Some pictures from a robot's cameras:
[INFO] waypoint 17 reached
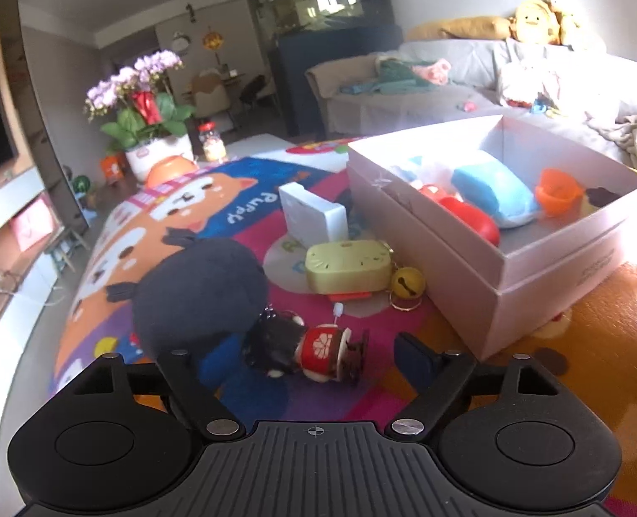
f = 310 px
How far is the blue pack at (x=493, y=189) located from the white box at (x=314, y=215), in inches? 5.4 inches.
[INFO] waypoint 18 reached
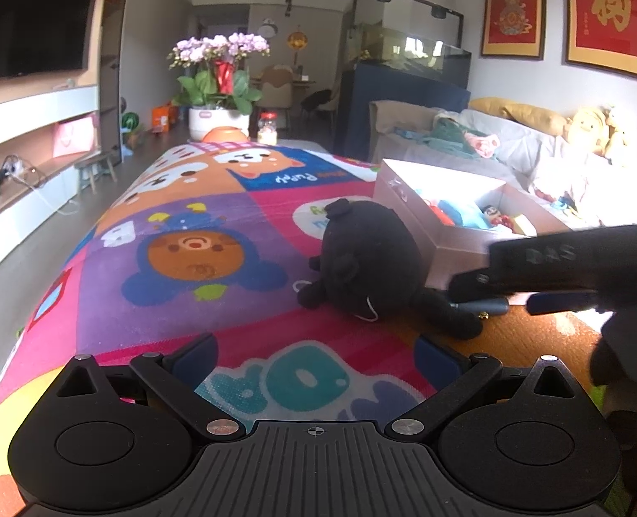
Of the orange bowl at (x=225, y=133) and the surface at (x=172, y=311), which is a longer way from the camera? The orange bowl at (x=225, y=133).
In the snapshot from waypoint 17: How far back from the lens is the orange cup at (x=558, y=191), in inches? 8.5 inches.
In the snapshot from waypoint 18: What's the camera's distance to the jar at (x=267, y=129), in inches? 47.4 inches.
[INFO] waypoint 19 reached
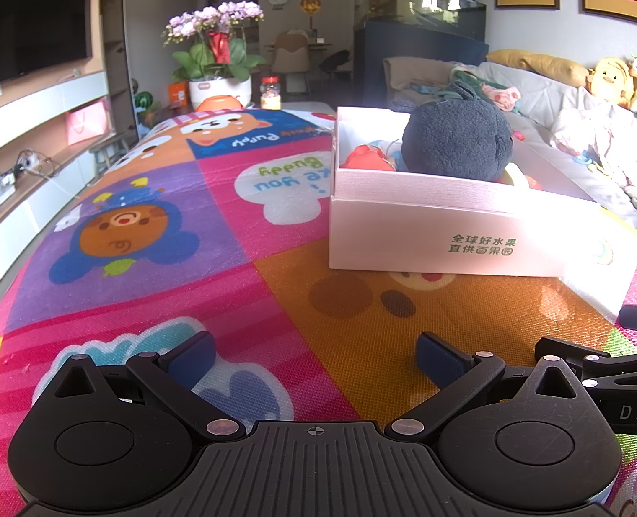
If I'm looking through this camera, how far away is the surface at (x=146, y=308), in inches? 6.6 inches.
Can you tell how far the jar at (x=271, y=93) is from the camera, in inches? 44.2 inches.
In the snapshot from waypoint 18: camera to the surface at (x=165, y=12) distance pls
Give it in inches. 110.4 inches.
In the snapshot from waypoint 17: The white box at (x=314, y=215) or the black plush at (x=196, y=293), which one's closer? The black plush.
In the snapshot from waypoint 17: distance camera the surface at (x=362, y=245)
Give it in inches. 8.2 inches.
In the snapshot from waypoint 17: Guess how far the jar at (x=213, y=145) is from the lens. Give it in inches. 42.5 inches.
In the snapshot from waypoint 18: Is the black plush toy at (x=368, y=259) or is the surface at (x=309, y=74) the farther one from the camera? The surface at (x=309, y=74).
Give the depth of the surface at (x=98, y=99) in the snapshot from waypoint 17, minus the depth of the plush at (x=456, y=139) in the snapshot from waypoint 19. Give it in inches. 24.1 inches.
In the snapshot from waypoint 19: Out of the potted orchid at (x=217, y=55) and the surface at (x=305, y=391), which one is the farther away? The potted orchid at (x=217, y=55).
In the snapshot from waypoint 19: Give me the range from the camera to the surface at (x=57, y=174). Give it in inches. 52.2 inches.
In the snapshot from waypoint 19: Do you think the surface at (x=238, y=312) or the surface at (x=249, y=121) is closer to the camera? The surface at (x=238, y=312).
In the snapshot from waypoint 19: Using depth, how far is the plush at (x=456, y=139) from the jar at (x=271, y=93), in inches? 44.9 inches.
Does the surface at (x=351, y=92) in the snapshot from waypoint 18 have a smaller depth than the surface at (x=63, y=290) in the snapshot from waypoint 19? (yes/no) No.
